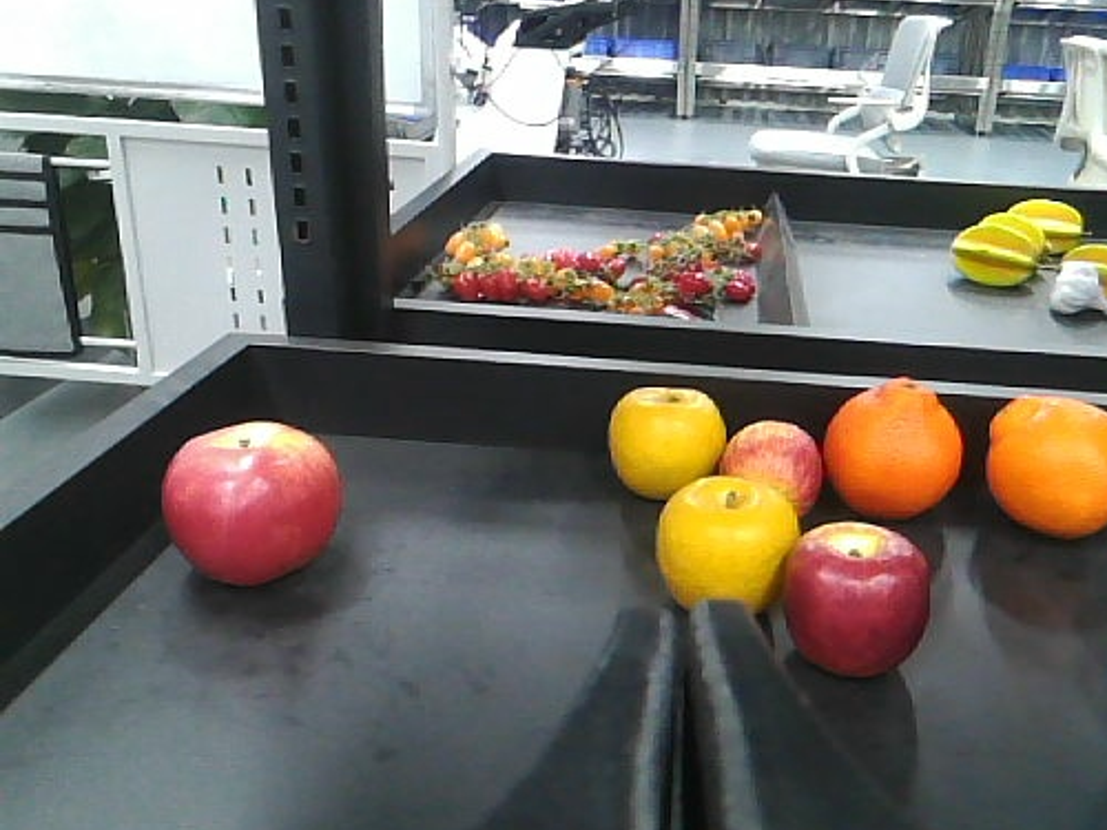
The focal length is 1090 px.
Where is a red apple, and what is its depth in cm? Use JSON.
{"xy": [253, 490], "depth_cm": 59.2}
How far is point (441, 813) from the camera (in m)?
0.475
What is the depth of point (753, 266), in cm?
134.1
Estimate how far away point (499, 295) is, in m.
1.136
